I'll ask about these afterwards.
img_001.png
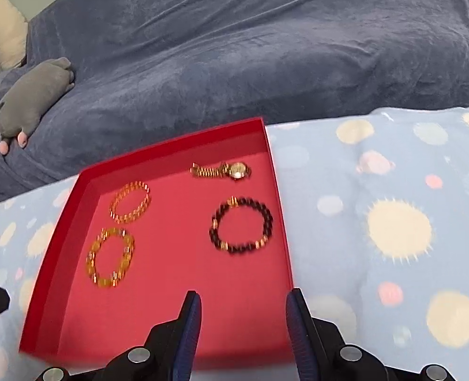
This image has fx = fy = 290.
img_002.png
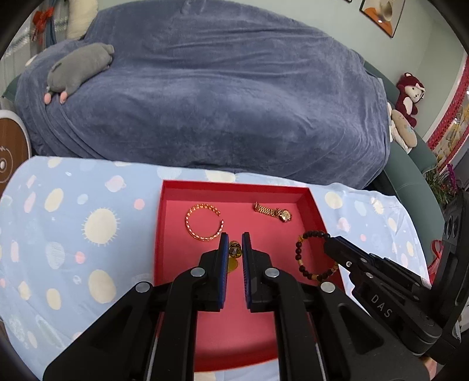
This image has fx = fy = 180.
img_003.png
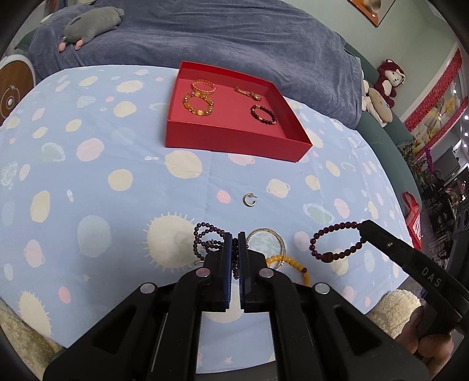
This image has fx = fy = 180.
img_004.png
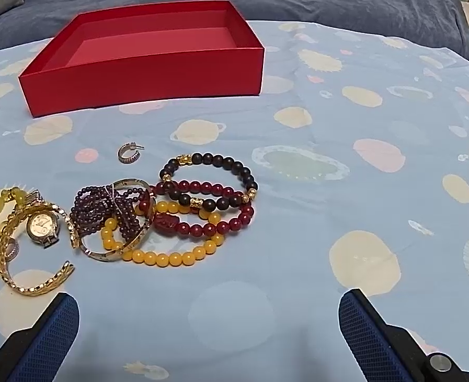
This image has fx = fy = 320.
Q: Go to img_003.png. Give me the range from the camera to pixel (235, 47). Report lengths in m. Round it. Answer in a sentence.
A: The camera sees pixel (235, 47) at a depth of 0.76 m.
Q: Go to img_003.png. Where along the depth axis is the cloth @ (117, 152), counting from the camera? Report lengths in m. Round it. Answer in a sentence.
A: From the lens, the cloth @ (117, 152) is about 0.21 m away.
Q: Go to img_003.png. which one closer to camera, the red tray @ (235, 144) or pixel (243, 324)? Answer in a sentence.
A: For the red tray @ (235, 144) versus pixel (243, 324), closer to the camera is pixel (243, 324).
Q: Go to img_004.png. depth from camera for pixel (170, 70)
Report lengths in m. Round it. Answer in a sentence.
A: Pixel (170, 70) lies at roughly 0.28 m from the camera.
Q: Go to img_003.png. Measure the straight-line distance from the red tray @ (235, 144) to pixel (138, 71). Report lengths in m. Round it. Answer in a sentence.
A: Measured point to point, the red tray @ (235, 144) and pixel (138, 71) are 0.34 m apart.
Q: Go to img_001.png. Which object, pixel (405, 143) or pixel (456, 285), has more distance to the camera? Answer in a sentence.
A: Looking at pixel (405, 143) and pixel (456, 285), the one further back is pixel (405, 143).
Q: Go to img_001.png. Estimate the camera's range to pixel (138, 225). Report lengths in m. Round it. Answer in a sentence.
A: The camera depth at pixel (138, 225) is 0.31 m.
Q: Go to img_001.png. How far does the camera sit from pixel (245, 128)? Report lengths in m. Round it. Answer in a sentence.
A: From the lens, pixel (245, 128) is about 0.32 m away.
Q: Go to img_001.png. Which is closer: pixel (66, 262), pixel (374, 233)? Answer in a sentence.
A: Looking at pixel (66, 262) and pixel (374, 233), the camera sits closer to pixel (374, 233).
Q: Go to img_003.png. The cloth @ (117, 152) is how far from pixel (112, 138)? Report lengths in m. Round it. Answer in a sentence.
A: The estimated distance from the cloth @ (117, 152) to pixel (112, 138) is 0.03 m.
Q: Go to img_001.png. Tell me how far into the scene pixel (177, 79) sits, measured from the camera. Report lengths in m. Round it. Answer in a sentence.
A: The distance between the lens and pixel (177, 79) is 0.76 m.
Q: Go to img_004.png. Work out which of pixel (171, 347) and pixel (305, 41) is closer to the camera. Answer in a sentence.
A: Between pixel (171, 347) and pixel (305, 41), the one closer to the camera is pixel (171, 347).
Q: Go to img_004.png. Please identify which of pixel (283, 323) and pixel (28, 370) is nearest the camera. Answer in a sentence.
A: Between pixel (283, 323) and pixel (28, 370), the one more in the foreground is pixel (28, 370).
